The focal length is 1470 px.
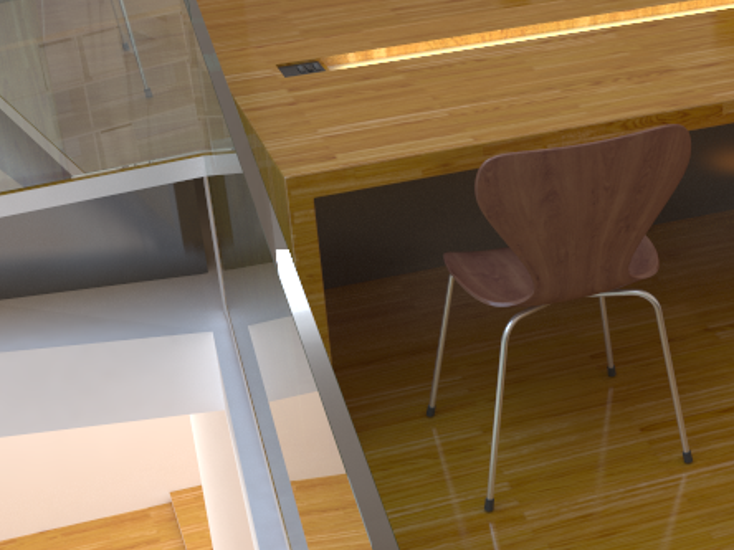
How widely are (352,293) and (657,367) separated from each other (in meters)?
0.80

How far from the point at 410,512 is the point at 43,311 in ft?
4.16

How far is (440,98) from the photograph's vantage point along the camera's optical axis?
9.62ft

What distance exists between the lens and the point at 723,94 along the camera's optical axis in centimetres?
284

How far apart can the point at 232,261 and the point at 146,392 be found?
73 cm

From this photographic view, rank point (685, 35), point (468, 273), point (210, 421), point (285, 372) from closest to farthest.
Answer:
1. point (285, 372)
2. point (468, 273)
3. point (685, 35)
4. point (210, 421)

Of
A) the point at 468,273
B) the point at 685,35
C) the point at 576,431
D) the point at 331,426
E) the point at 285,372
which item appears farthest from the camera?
the point at 685,35

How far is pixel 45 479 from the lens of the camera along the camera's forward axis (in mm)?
7814

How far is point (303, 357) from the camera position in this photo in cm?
174

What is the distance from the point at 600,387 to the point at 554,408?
127mm

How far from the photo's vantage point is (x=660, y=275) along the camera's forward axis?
3500 millimetres

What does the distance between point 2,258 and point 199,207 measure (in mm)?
665

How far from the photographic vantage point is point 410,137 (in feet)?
9.04

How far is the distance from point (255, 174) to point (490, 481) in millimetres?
801

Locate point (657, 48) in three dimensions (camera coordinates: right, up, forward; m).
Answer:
(0.61, 0.47, 3.11)

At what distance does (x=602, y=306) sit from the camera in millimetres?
2988

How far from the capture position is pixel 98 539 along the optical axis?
783cm

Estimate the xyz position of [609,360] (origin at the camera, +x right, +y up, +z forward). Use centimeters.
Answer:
(51, -18, 307)

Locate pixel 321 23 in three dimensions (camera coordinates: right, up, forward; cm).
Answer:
(-12, 70, 422)

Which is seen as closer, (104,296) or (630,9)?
(630,9)

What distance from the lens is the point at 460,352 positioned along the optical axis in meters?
3.24

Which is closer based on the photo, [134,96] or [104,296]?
[134,96]
